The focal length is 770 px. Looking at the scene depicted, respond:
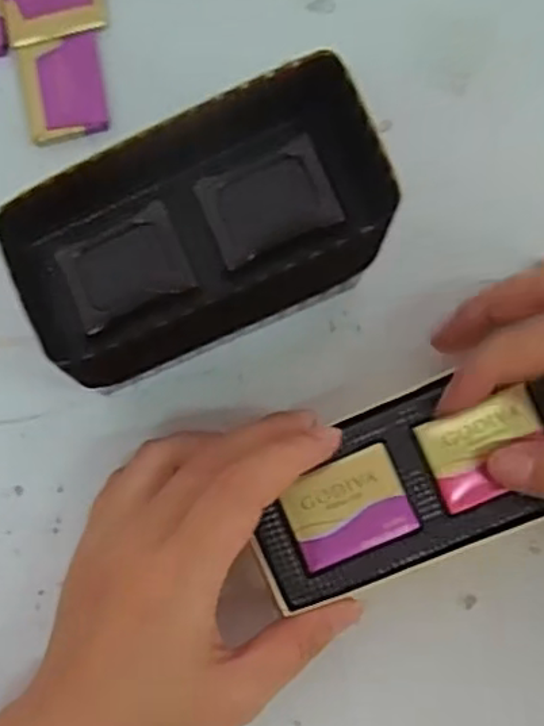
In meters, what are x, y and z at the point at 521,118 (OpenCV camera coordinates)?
(0.089, -0.087, 0.325)

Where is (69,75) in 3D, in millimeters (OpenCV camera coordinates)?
(-82, -112, 323)

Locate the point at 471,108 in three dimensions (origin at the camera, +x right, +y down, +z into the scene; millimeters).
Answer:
(72, -91, 326)

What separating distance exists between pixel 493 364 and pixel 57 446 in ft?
0.519

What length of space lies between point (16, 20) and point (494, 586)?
0.286m

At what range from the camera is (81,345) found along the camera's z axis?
0.254 m

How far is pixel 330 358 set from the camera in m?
0.299

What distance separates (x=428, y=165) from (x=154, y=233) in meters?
0.117

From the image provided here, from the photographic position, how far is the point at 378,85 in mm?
328

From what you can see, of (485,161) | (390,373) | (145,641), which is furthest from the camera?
(485,161)

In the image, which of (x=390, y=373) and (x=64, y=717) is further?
(x=390, y=373)

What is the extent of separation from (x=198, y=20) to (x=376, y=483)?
198mm

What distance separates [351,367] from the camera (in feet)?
0.970

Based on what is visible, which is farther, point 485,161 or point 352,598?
point 485,161

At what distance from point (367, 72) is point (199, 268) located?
0.119 m

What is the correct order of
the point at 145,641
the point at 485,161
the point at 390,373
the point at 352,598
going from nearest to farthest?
the point at 145,641, the point at 352,598, the point at 390,373, the point at 485,161

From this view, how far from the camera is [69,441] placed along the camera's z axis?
0.963 ft

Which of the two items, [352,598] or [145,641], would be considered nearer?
[145,641]

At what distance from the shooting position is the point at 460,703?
0.896ft

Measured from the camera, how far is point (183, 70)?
0.330 meters

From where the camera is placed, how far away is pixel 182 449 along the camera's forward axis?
25.3 centimetres

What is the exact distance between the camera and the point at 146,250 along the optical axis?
26.0 cm

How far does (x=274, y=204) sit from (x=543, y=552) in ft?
0.507
